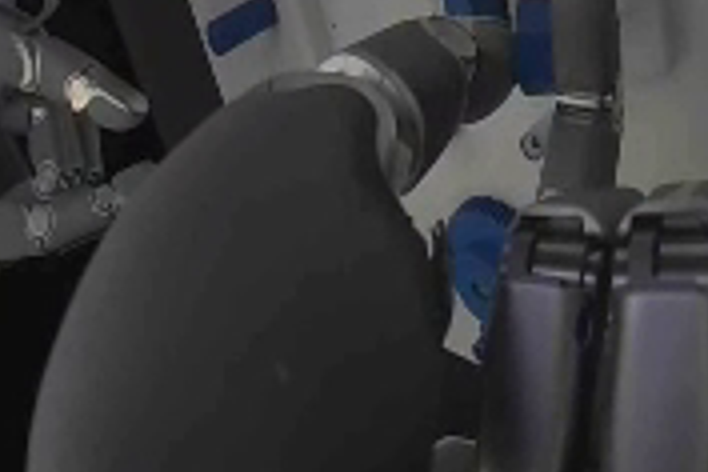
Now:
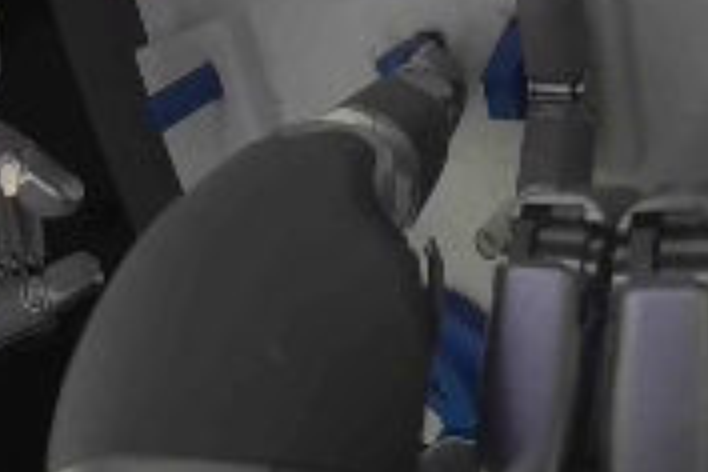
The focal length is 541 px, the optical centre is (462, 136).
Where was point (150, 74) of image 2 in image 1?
[200, 7]
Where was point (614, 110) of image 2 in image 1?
[649, 22]
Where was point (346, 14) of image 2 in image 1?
out of view
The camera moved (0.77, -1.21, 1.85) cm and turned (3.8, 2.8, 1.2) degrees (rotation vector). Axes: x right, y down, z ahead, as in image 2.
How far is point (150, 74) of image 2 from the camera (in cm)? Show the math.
In image 1: (200, 7)
Lens distortion: too large to triangulate
Depth ≈ 32.1 cm
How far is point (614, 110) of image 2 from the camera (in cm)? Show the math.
In image 1: (649, 22)
Lens distortion: too large to triangulate
Depth ≈ 13.5 cm
